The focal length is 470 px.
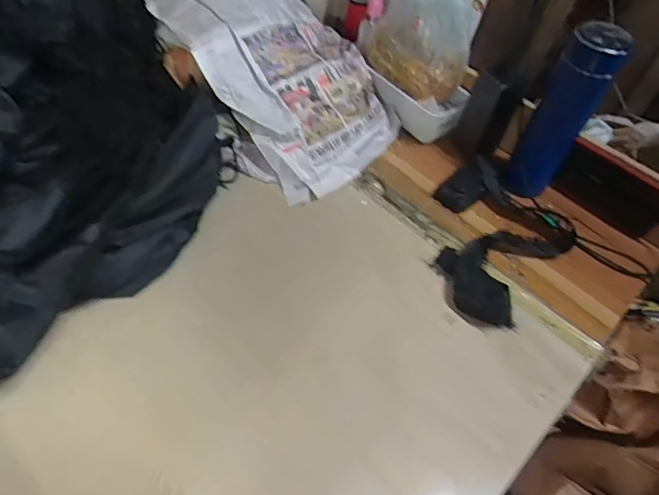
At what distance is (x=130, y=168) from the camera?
1.647 feet

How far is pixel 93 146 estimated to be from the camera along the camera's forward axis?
51.8 centimetres

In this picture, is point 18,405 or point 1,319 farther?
point 18,405

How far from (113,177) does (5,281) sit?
14.2cm

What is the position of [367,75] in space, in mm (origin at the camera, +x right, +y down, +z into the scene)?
(57, -260, 707)

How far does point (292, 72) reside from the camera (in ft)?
2.121

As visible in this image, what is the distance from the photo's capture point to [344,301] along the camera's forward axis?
536mm

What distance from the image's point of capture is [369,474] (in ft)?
1.442

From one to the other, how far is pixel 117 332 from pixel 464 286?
0.394 m

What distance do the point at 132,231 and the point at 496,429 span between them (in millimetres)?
431

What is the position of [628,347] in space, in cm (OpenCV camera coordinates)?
(38.6, 12.9, 60.4)

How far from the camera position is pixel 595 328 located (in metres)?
0.539

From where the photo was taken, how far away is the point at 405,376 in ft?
1.624

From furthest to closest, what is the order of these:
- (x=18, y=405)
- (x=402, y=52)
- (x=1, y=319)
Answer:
(x=402, y=52) → (x=18, y=405) → (x=1, y=319)

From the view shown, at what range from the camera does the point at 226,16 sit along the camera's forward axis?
2.045 feet

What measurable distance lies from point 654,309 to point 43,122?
811 mm

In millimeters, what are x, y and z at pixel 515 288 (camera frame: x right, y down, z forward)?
(221, 49, 556)

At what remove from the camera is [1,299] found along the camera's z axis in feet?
1.306

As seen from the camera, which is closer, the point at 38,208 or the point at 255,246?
the point at 38,208

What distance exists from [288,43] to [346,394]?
474 mm

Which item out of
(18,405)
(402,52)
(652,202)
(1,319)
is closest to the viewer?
(1,319)

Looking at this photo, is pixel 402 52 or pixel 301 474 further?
pixel 402 52

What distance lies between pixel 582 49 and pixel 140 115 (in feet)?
1.694
